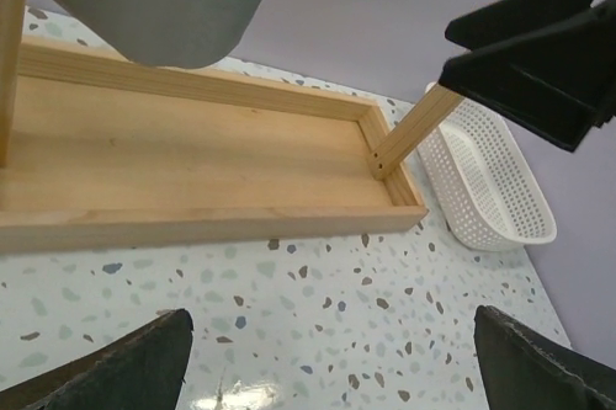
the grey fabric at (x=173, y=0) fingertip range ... 29 centimetres
